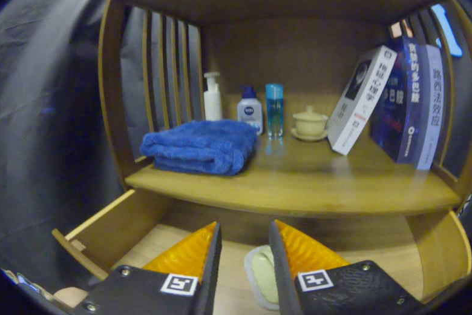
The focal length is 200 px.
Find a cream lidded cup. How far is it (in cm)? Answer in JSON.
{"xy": [309, 122], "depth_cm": 38.9}
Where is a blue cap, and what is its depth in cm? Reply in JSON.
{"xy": [249, 93], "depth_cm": 44.2}
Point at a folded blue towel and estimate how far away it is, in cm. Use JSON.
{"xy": [200, 146], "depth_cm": 27.6}
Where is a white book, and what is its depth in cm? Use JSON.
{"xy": [359, 99], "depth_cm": 29.3}
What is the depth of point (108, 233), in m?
0.223
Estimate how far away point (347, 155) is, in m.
0.333
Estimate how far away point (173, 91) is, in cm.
39.0
